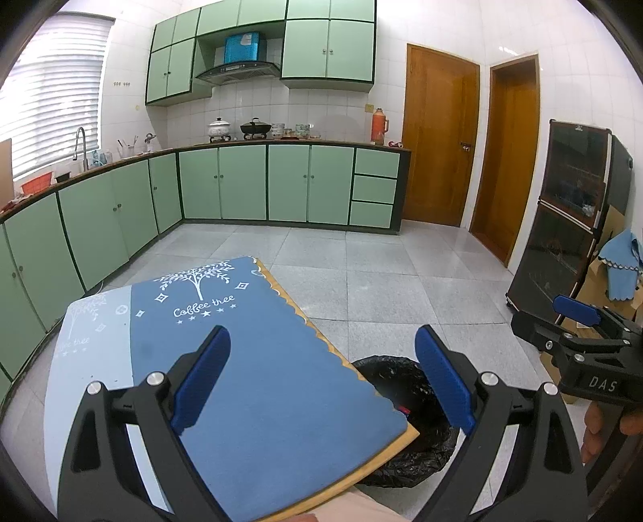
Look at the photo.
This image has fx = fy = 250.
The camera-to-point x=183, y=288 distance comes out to 1.6 feet.
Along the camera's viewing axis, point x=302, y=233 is 7.0 feet out.
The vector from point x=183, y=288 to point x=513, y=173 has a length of 8.9 feet.
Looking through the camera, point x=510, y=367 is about 2.8 feet away.
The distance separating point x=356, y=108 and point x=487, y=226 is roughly 6.3 feet.
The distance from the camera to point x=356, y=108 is 7.0 feet.
